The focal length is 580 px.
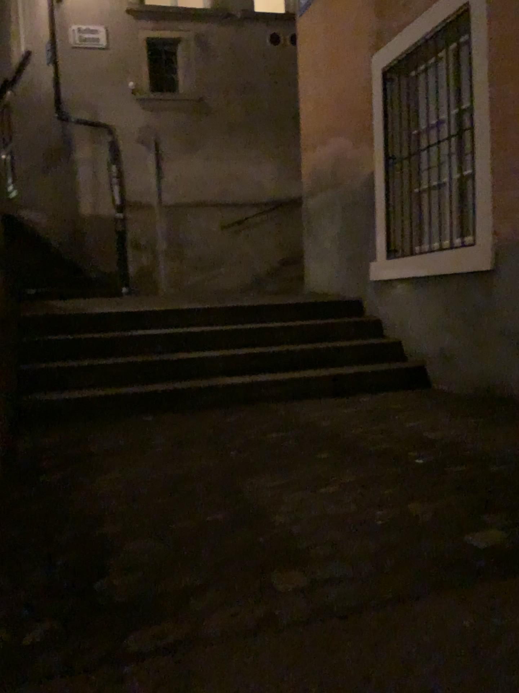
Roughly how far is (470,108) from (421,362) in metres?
1.67

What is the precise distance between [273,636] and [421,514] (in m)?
0.75

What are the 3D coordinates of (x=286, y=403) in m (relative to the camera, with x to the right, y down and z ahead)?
(0.17, 0.40, 3.57)

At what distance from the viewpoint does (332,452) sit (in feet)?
8.17

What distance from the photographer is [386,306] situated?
4605 mm

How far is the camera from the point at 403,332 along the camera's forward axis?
14.2ft

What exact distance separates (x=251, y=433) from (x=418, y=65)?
2.96m

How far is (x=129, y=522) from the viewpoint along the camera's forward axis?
5.93 feet

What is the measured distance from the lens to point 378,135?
4.53 m

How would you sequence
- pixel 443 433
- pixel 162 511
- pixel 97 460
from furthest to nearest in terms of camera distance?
pixel 443 433, pixel 97 460, pixel 162 511

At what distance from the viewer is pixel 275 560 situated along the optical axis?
1.51 meters

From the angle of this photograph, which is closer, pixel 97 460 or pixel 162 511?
pixel 162 511

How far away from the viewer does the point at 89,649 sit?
1159 millimetres

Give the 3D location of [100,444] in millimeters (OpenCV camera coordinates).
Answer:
(-758, 503, 2773)

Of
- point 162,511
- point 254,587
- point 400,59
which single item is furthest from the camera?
point 400,59

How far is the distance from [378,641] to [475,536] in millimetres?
573

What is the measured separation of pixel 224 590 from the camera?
1.37 m

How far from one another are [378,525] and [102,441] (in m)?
1.58

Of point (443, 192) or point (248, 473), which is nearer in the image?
point (248, 473)

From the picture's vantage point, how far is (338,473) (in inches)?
86.2

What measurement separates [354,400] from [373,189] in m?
1.94

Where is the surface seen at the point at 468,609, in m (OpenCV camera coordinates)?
(0.45, 0.58, 1.23)

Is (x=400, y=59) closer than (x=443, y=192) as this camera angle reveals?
No
